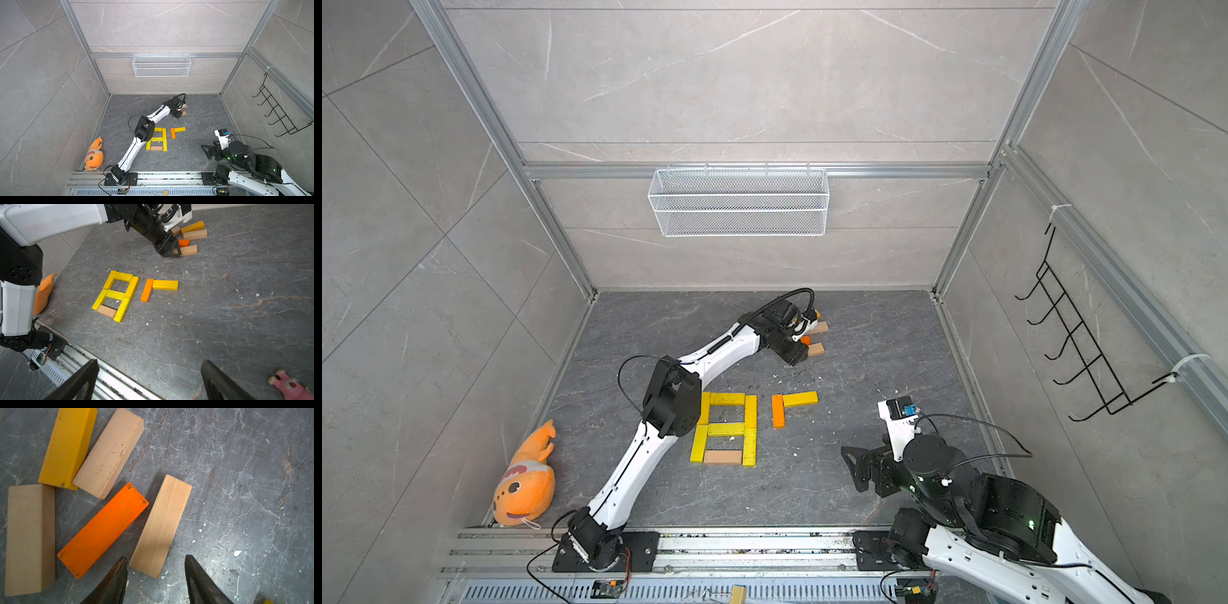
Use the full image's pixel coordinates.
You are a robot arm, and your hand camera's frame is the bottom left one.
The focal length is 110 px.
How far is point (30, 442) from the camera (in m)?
0.116
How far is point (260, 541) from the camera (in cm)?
12.3
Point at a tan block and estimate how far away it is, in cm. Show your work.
Position in the image: (161, 524)
Edges: (147, 520), (175, 531)
Size in pixels = √((175 - 147)² + (531 - 520)²) = 30 px
True size ≈ 2.9 cm
Distance = focal length · true size / size in pixels = 110 · 2.9 / 30 = 10.6 cm
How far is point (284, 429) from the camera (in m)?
0.140
